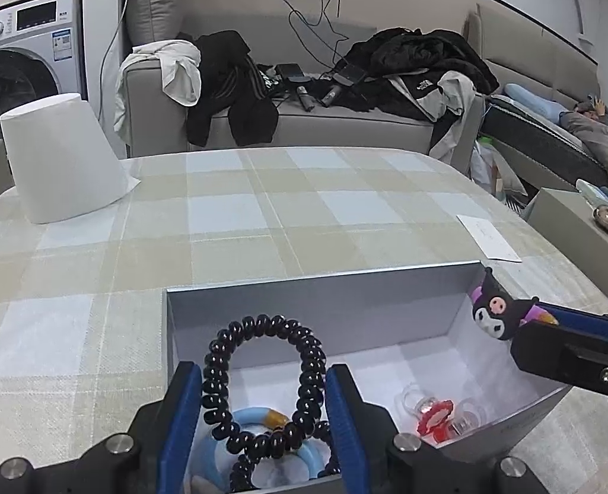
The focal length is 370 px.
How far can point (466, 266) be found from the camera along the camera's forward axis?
0.666 feet

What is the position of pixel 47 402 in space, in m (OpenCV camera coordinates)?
(-0.141, 0.084, 0.152)

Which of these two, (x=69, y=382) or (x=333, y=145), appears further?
(x=333, y=145)

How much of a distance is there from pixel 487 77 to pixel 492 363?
1573 mm

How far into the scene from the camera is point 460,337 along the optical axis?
22.3cm

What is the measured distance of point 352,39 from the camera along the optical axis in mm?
1568

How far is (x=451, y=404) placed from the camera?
16.8cm

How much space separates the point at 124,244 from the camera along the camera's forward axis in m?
0.286

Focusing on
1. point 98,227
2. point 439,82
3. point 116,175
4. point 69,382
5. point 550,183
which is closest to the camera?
point 69,382

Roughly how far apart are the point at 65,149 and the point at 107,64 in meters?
0.998

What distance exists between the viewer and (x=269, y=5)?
1.440 m

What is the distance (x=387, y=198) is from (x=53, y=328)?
362 millimetres

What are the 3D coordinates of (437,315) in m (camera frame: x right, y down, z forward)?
(0.086, 0.042, 0.220)

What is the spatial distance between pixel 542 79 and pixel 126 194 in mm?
2744

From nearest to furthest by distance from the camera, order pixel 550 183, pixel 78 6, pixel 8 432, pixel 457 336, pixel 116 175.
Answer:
pixel 8 432 < pixel 457 336 < pixel 116 175 < pixel 78 6 < pixel 550 183

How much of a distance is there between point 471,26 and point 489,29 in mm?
112

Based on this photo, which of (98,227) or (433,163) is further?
(433,163)

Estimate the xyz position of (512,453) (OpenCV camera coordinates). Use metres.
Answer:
(0.126, 0.114, 0.162)

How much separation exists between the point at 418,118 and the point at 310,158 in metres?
0.992

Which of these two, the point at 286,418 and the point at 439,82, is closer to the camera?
the point at 286,418

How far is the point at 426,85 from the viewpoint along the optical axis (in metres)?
1.283

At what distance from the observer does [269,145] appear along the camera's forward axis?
1.127 meters

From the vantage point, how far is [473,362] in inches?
8.23
